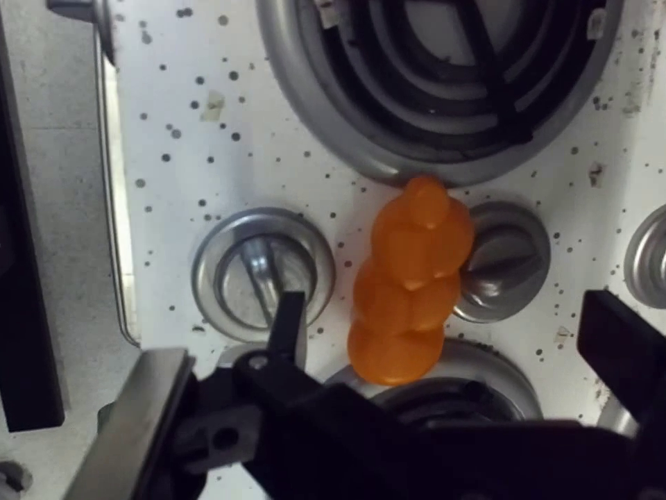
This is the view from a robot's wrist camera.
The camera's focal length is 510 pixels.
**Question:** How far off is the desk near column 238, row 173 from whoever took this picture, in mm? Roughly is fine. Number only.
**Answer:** 191

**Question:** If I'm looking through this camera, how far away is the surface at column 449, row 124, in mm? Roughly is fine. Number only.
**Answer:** 195

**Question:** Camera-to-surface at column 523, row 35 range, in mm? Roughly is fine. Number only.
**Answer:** 192

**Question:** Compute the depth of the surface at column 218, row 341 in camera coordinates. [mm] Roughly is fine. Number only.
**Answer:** 209

